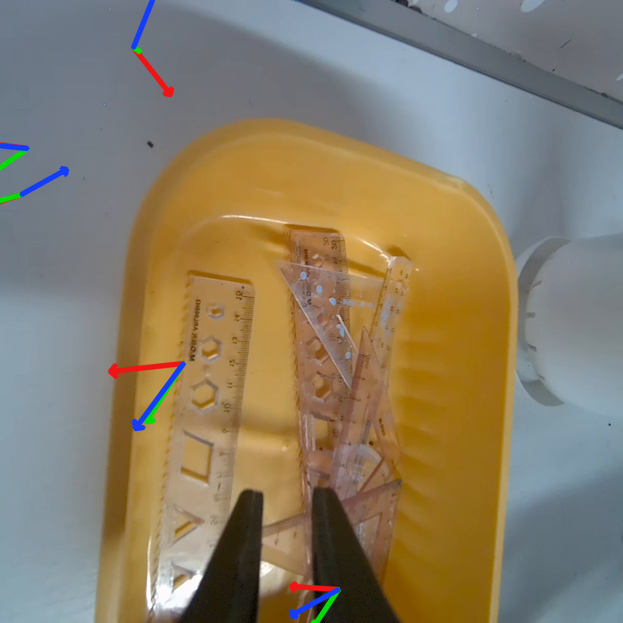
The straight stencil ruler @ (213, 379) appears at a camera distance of 16.5 cm.
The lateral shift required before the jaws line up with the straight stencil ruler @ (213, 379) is 3.6 cm to the left.
